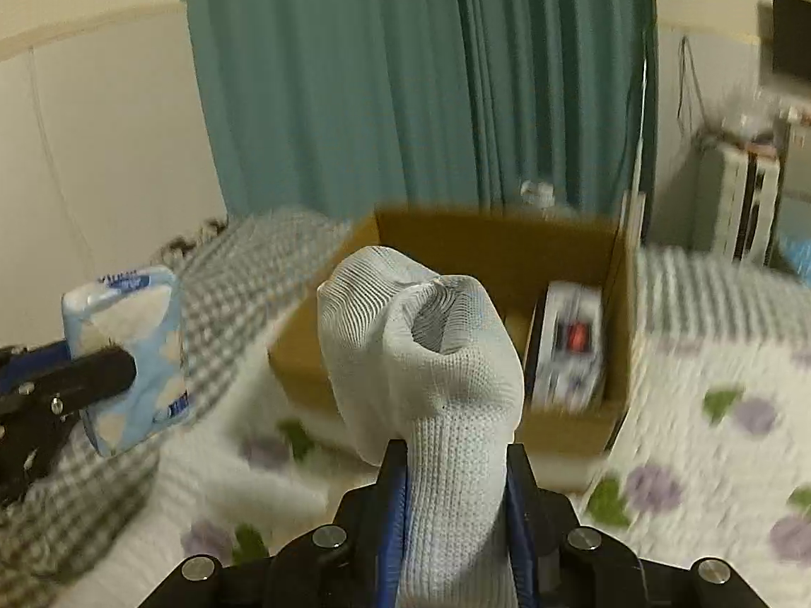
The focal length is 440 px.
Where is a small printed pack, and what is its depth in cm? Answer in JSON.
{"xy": [568, 347], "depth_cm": 27.3}
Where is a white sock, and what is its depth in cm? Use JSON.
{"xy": [437, 390], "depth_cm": 10.6}
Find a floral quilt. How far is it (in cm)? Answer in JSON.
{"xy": [808, 467], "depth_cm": 24.6}
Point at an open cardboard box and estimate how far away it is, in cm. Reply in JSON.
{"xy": [457, 242], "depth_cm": 37.8}
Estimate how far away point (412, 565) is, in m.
0.10
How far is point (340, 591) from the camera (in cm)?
6.9
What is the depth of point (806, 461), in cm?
25.1
